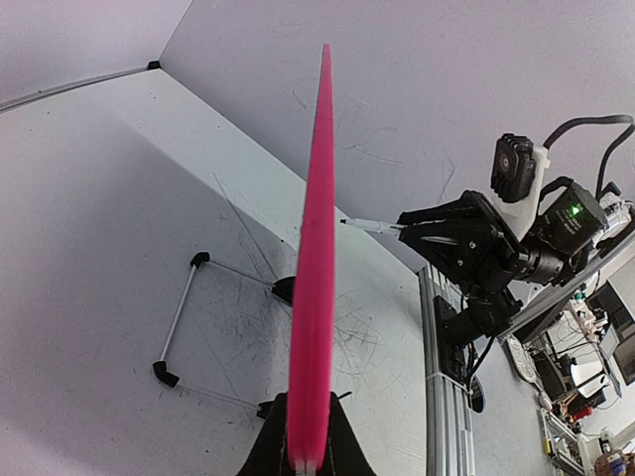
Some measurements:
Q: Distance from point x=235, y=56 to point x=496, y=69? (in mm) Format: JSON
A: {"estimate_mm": 499}
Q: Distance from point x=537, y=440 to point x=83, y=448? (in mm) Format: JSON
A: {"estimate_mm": 912}
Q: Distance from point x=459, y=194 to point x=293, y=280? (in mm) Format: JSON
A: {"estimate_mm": 411}
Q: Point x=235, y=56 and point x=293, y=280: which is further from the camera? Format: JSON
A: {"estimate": "point x=235, y=56"}
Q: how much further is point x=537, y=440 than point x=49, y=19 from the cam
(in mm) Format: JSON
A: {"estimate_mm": 310}
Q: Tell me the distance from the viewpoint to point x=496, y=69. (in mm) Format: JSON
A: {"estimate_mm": 506}
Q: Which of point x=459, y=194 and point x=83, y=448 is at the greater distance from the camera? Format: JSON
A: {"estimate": "point x=459, y=194"}
